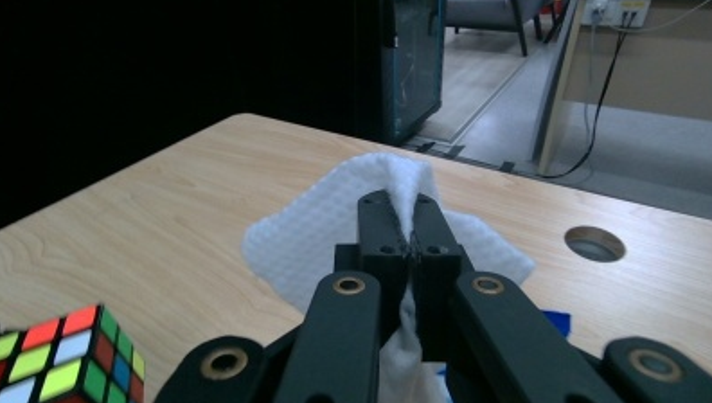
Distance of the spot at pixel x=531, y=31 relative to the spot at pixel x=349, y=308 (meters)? 3.81 m.
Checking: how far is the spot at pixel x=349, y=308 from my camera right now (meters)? 0.06 m.
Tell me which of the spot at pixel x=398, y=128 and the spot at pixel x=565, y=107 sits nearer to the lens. The spot at pixel x=565, y=107.
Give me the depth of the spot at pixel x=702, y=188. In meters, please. 1.44 m.
